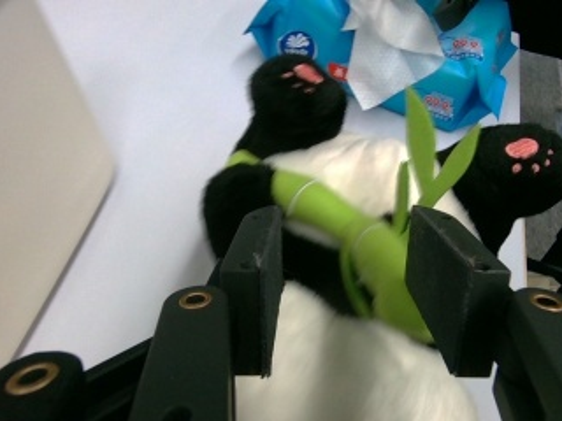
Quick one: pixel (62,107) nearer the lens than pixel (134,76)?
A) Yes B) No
A) Yes

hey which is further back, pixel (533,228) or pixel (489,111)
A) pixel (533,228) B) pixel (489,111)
A) pixel (533,228)

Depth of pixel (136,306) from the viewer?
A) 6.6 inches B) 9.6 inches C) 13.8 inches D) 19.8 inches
B) 9.6 inches

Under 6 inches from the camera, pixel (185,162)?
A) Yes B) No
B) No

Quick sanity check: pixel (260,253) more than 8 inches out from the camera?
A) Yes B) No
B) No

